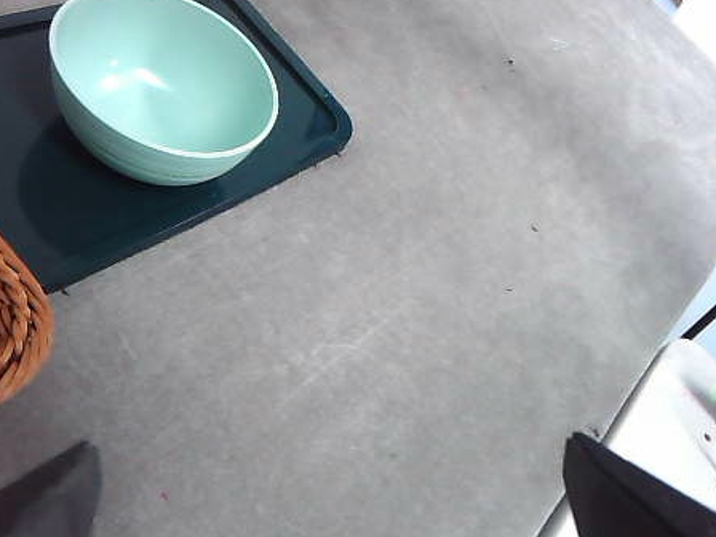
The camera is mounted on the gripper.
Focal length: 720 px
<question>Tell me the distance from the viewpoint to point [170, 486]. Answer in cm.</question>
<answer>I'd say 32.5 centimetres.</answer>
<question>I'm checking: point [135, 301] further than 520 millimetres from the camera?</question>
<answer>No.</answer>
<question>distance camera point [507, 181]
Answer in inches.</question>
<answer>Roughly 22.7 inches from the viewpoint.</answer>
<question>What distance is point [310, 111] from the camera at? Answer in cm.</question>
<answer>I'd say 50.7 centimetres.</answer>
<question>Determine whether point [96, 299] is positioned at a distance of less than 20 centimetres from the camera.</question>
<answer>No.</answer>
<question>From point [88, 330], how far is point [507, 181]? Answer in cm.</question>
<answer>Just about 35.1 centimetres.</answer>
